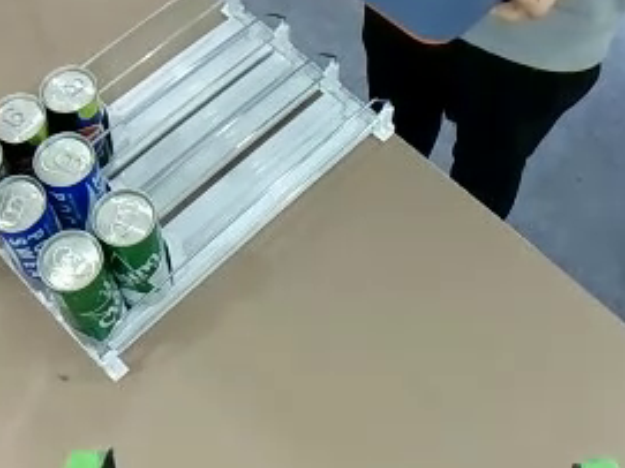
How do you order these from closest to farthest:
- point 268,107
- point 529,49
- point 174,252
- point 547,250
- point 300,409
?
point 300,409 < point 174,252 < point 268,107 < point 529,49 < point 547,250

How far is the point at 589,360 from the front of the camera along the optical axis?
755 millimetres

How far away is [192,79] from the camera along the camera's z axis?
0.864 m

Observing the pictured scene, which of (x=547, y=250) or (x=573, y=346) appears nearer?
(x=573, y=346)

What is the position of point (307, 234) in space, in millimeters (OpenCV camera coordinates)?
(-5, 0, 798)

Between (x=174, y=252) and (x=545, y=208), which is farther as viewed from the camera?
(x=545, y=208)

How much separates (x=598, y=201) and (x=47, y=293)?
4.745 feet

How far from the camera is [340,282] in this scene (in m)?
0.777

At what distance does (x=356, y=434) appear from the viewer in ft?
2.343

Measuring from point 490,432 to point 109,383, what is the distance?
1.129 feet

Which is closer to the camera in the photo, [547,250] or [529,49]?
[529,49]

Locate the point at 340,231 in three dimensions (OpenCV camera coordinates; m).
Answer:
(0.026, -0.002, 0.800)

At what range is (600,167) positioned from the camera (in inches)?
74.81

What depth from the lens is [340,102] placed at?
859 millimetres

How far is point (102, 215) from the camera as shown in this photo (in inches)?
25.22

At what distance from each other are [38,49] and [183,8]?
0.171 meters

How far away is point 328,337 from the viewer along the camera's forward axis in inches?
29.62

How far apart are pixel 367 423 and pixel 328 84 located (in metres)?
0.359

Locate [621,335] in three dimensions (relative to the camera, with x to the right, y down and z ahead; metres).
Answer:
(0.301, 0.099, 0.768)

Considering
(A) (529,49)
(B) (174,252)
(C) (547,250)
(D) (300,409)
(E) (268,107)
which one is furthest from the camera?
(C) (547,250)

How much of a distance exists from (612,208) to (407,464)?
1.327 meters

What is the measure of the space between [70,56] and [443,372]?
0.523 metres

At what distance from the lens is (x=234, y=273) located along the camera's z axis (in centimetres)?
77.6
